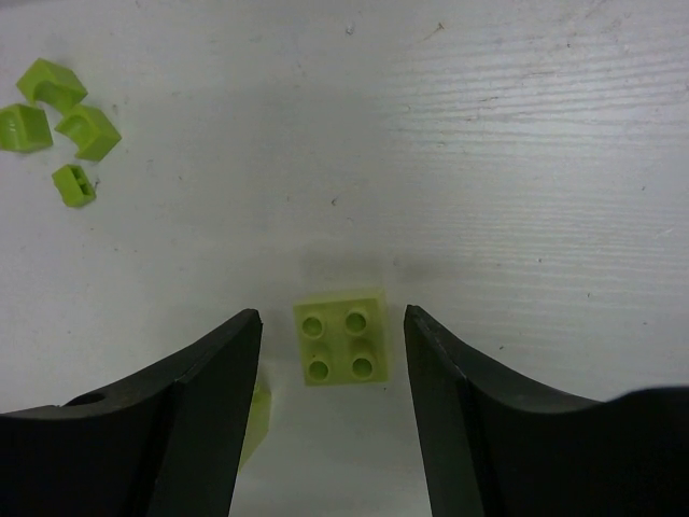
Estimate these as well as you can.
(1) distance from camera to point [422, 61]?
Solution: 15.4 cm.
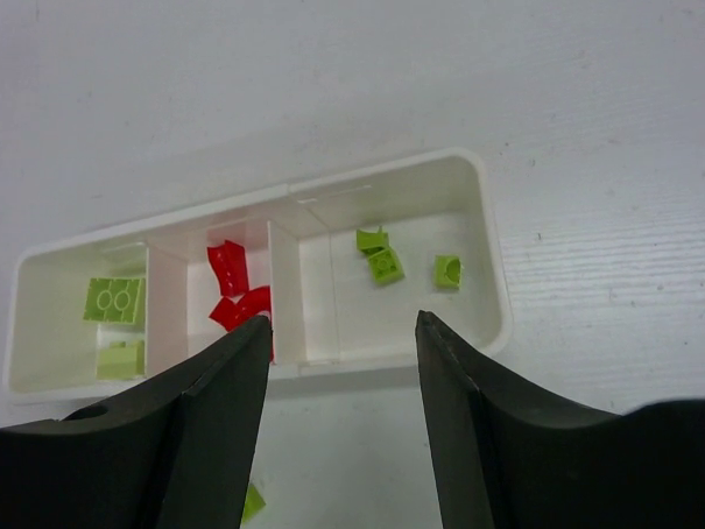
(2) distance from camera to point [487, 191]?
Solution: 20.8 cm.
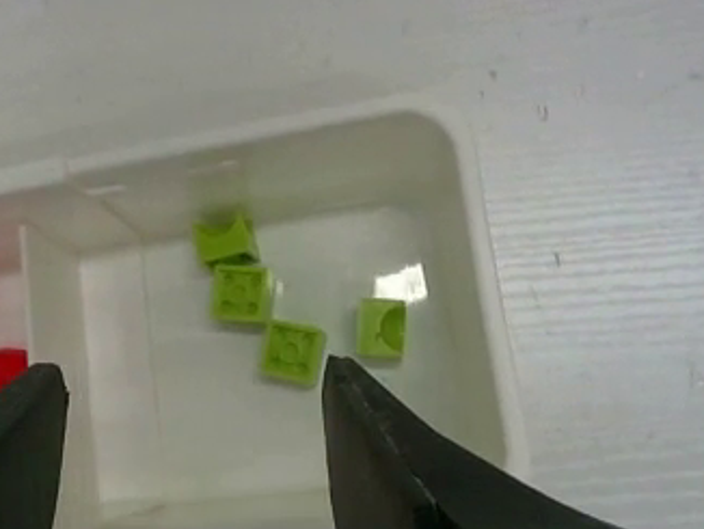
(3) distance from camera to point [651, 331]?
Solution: 25.0 cm.
